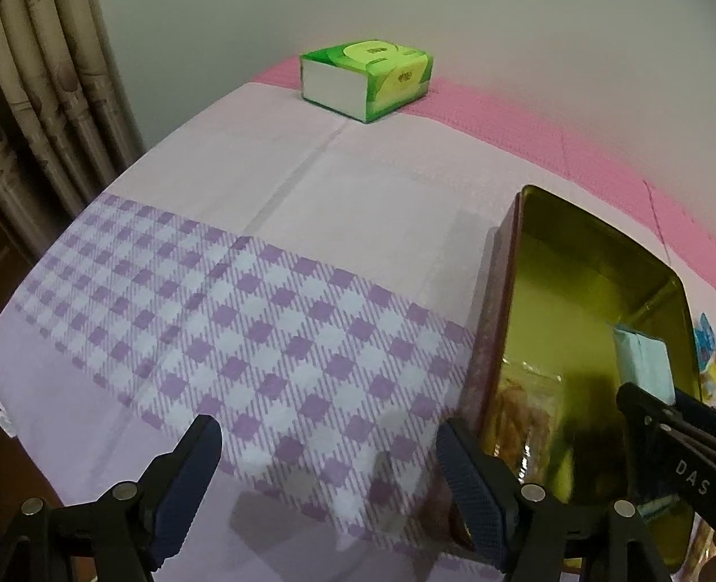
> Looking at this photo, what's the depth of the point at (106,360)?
17.4 cm or so.
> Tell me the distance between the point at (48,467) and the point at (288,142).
32.5 cm or so.
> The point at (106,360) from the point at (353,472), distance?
roughly 16.2 cm
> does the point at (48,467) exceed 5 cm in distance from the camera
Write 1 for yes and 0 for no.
1
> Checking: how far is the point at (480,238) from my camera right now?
It's about 25.7 cm away.
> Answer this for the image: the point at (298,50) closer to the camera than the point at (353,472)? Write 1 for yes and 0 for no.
0
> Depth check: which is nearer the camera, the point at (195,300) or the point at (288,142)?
Looks like the point at (195,300).
